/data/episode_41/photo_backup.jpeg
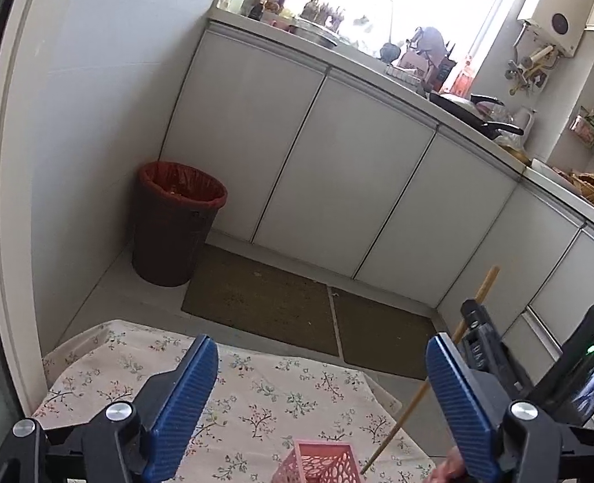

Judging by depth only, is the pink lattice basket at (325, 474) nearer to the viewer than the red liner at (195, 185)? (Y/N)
Y.
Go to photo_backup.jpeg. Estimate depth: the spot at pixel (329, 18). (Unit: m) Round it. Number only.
1.42
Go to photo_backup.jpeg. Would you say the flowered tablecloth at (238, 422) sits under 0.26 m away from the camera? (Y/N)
N.
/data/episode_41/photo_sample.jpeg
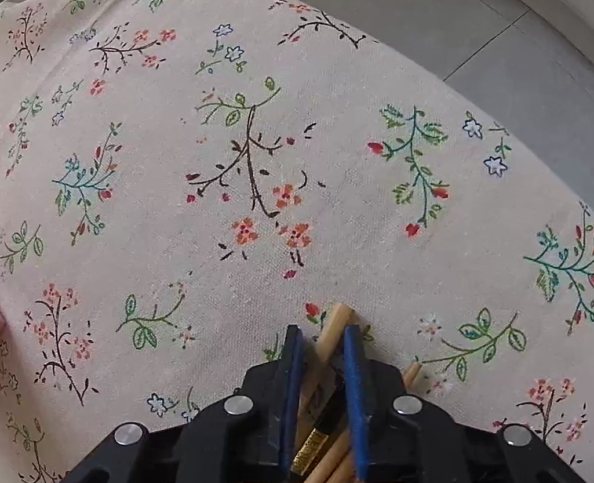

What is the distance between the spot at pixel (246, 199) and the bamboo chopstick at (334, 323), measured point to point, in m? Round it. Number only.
0.06
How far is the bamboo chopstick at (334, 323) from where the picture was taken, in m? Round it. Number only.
0.12
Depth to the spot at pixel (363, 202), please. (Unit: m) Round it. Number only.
0.13
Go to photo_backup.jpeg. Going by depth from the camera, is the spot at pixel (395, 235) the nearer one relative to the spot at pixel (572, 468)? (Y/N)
N.
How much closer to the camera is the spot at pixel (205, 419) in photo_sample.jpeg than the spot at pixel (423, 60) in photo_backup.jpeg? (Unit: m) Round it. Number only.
1.32
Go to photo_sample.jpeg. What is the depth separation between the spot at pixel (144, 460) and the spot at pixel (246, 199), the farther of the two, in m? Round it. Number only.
0.07
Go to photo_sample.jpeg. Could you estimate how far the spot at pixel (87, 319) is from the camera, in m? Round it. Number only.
0.14
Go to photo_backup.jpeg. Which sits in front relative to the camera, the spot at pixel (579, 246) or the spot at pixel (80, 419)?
spot at pixel (80, 419)
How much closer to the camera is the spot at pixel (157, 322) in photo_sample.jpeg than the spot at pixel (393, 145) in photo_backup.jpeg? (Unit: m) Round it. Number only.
0.97
